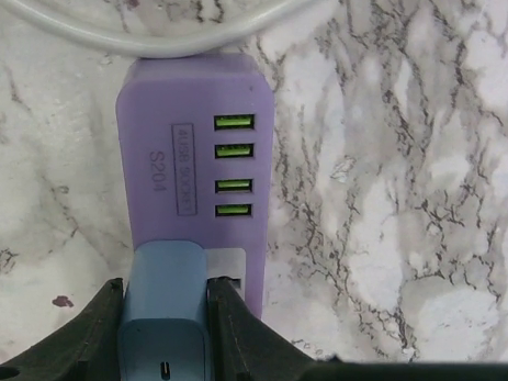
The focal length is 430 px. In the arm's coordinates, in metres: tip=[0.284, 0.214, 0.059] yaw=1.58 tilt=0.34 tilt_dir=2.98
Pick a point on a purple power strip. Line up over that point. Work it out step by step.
Purple power strip: at (172, 101)
Going straight down, the gripper lands at: (175, 290)
Offset right in the picture ≈ 0.003 m
Offset up in the picture ≈ 0.061 m
Picture right, in the arm's axes = (cos(yaw), sin(yaw)) = (cos(1.58), sin(1.58)) = (-0.009, 1.000)
Picture up, in the arm's axes = (-sin(yaw), cos(yaw)) = (-1.000, -0.009)
Move = offset right · picture right + offset up · picture up = 0.003 · (-0.009, 1.000) + 0.061 · (-1.000, -0.009) = (-0.061, 0.002) m
New position = tip + move = (0.284, 0.214) + (-0.061, 0.002) = (0.223, 0.216) m
Length of the move = √((-0.061)² + 0.002²) = 0.061 m
Lined up already (within 0.02 m)? 0.061 ≥ 0.02, so no
